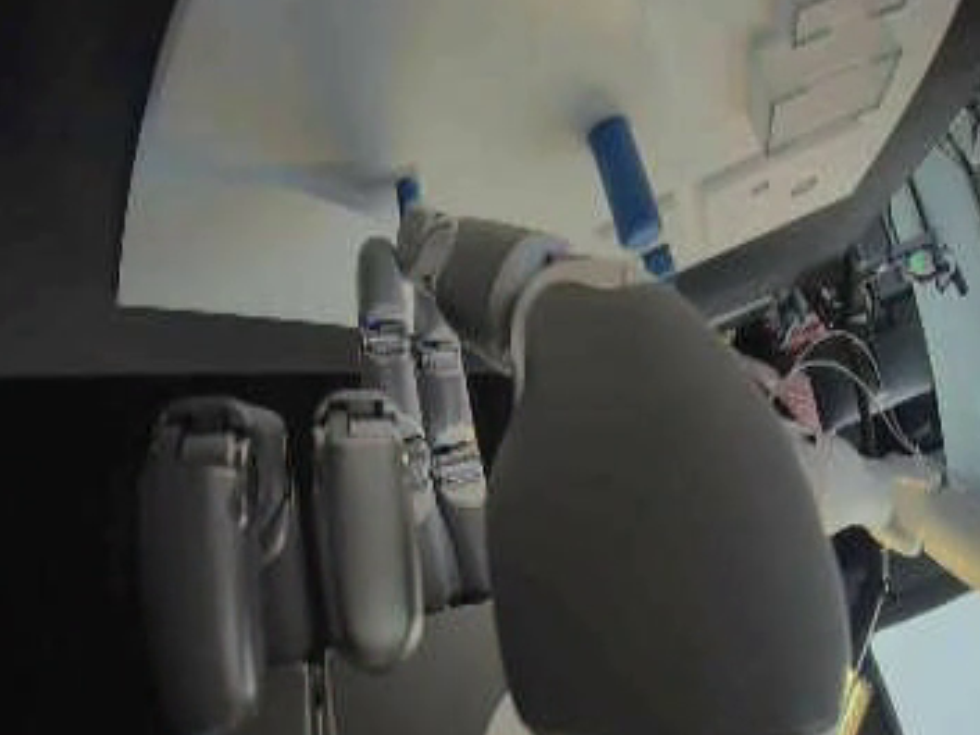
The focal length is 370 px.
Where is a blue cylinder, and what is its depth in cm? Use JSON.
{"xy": [614, 148], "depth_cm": 11.7}
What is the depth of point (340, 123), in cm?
9.5
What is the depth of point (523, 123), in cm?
12.1
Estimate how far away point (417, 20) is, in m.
0.076
